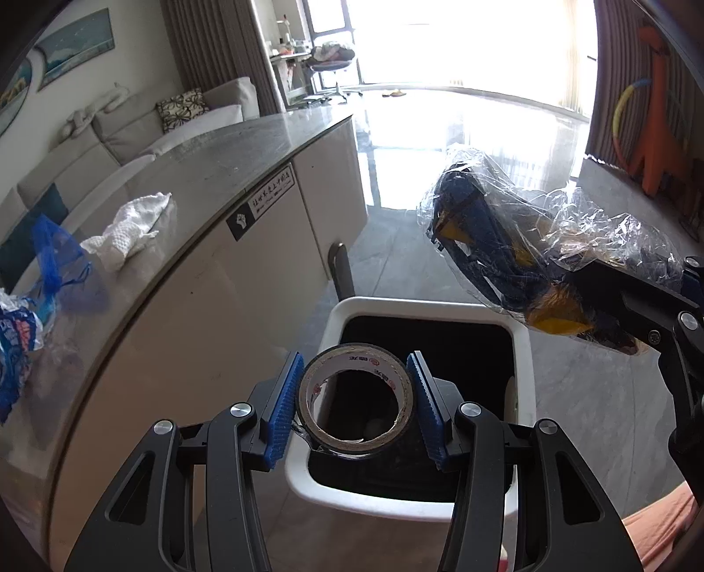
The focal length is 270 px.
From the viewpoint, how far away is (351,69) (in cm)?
269.8

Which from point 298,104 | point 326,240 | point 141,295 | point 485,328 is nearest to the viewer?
point 141,295

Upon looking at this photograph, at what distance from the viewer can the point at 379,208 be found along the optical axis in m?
0.899

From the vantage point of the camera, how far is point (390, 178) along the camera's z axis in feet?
3.445

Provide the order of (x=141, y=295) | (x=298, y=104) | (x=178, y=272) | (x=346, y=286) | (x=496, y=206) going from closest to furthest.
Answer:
(x=496, y=206)
(x=141, y=295)
(x=178, y=272)
(x=346, y=286)
(x=298, y=104)

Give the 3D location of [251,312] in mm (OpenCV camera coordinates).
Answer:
(-116, 20, 296)

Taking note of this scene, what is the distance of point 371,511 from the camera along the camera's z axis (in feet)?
0.496

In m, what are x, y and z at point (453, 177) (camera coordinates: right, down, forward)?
(0.035, -0.040, 0.082)

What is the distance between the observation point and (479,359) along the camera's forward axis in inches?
10.55

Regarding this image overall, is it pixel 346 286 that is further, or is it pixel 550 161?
pixel 550 161

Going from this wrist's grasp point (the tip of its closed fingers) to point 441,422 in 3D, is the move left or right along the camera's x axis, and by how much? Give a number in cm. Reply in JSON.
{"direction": "right", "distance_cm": 2.7}

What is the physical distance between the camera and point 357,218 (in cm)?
51.2

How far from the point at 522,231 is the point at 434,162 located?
1.250m

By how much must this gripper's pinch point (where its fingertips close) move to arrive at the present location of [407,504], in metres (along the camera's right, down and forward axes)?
(0.040, 0.119, 0.021)

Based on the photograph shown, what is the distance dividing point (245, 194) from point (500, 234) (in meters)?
0.243

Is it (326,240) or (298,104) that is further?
(298,104)

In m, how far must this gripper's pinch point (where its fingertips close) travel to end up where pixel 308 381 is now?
0.032

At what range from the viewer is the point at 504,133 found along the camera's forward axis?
140.0 centimetres

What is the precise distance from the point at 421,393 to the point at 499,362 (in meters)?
0.209

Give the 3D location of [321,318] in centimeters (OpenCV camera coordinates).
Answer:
(-7.3, 5.4, 62.0)

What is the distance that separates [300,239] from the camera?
357 mm

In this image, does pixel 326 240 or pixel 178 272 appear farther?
pixel 326 240

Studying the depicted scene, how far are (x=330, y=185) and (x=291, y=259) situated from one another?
0.138 meters

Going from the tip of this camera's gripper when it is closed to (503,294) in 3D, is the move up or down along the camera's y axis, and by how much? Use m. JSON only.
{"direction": "up", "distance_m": 0.035}

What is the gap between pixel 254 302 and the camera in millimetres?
298

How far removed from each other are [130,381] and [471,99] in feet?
10.836

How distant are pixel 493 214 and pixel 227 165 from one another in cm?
34.4
